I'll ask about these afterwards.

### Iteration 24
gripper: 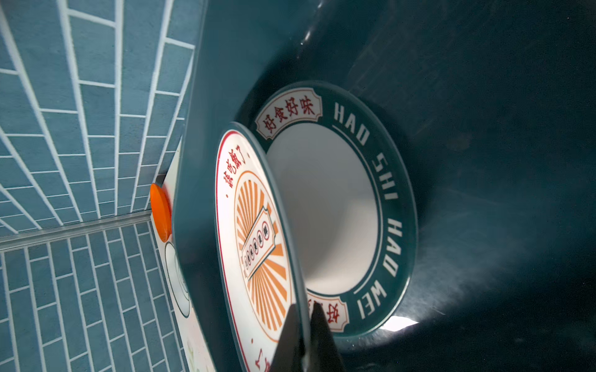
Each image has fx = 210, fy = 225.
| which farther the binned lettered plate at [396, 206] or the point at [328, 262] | The point at [328, 262]. |
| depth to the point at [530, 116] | 9 cm. |

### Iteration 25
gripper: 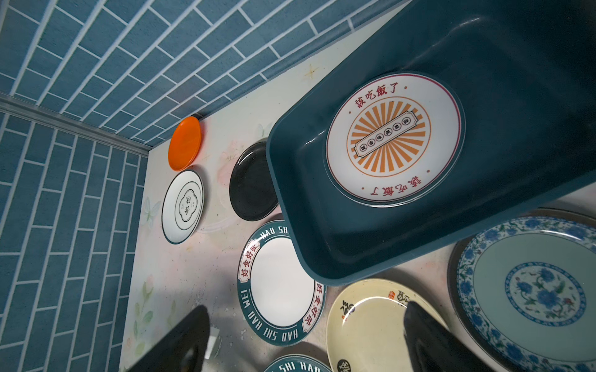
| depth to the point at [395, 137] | 29 cm. |
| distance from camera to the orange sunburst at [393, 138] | 29 cm. |
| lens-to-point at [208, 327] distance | 9 cm. |
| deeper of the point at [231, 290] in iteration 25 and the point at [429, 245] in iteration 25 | The point at [231, 290] in iteration 25. |
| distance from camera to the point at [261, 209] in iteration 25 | 40 cm. |

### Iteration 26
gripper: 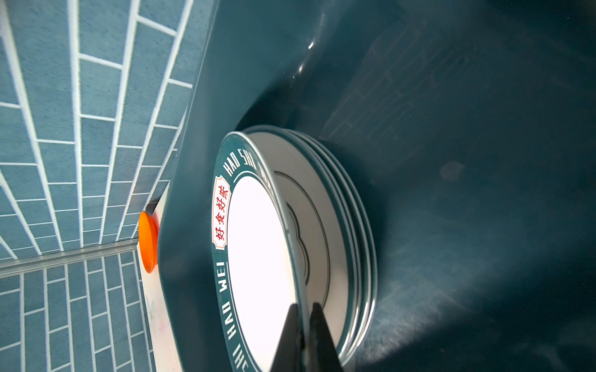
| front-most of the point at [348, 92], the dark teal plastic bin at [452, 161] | The dark teal plastic bin at [452, 161]. |
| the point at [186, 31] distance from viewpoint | 24 cm. |
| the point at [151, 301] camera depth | 64 cm. |

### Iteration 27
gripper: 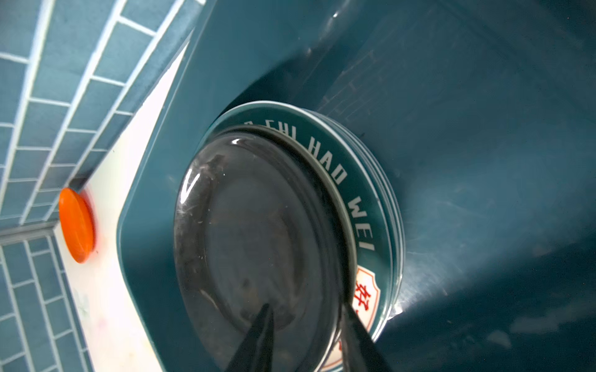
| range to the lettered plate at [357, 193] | 11 cm. |
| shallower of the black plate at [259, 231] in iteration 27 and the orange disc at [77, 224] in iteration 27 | The black plate. |
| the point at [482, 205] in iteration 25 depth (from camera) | 23 cm. |
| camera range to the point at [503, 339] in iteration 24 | 10 cm. |
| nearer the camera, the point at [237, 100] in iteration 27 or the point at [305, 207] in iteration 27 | The point at [305, 207] in iteration 27. |
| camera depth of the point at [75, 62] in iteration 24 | 25 cm. |
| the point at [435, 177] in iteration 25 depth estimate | 25 cm. |
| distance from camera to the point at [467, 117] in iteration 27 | 12 cm. |
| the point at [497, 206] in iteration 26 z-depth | 10 cm. |
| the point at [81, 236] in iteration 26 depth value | 59 cm. |
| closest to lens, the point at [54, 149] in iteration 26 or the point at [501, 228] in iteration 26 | The point at [501, 228] in iteration 26. |
